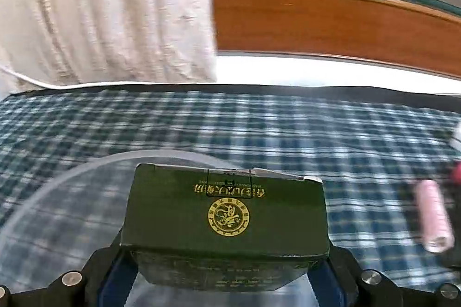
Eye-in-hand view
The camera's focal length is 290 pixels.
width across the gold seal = 13 mm
